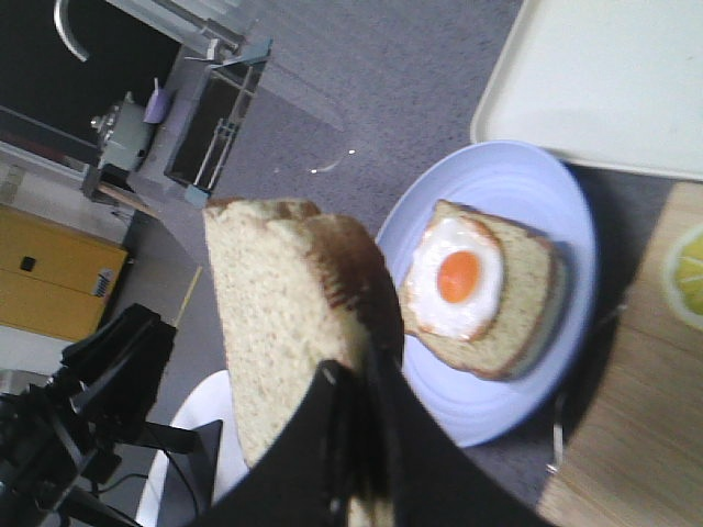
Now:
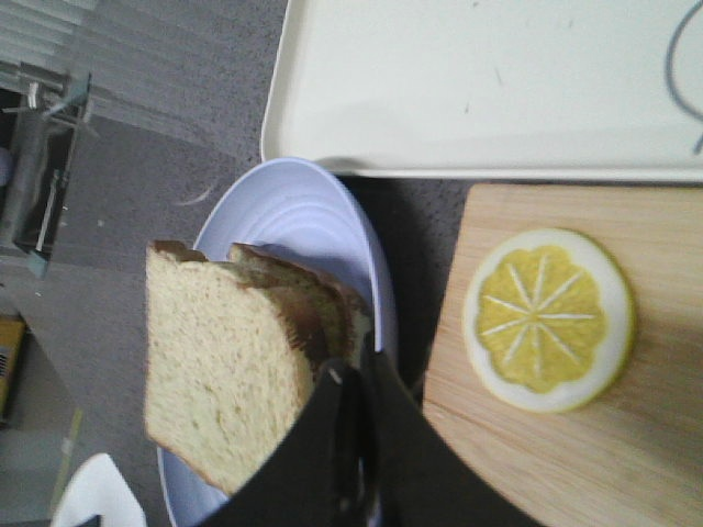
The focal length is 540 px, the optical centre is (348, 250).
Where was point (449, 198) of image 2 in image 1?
[650, 190]
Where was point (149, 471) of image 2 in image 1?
hidden
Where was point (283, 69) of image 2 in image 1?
[502, 72]
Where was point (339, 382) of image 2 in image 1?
on the gripper
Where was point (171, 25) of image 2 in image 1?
[373, 16]
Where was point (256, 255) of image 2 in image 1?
[462, 211]
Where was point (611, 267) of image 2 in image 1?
out of view
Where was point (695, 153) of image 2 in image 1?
out of view
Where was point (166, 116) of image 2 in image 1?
[358, 93]
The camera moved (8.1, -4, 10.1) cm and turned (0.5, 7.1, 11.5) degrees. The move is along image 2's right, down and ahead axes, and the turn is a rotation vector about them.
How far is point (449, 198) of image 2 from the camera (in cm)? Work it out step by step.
Same point in image 1: (650, 190)
Lens distortion: small
Without the rotation = (650, 190) rotated by (-0.5, -7.1, -11.5) degrees = (551, 149)
Parallax in x = 551 - 449 = 102 px
Pixels from centre = 551 - 348 = 203 px
Depth = (focal length * move right - pixels from centre * move ahead) / parallax = (540 * 8.1 - 203 * 10.1) / 102 = (4374 - 2050.3) / 102 = 2323.7 / 102 = 22.8 cm
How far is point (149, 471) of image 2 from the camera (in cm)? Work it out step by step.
Same point in image 1: hidden, so can't triangulate
Estimated depth: about 43.0 cm
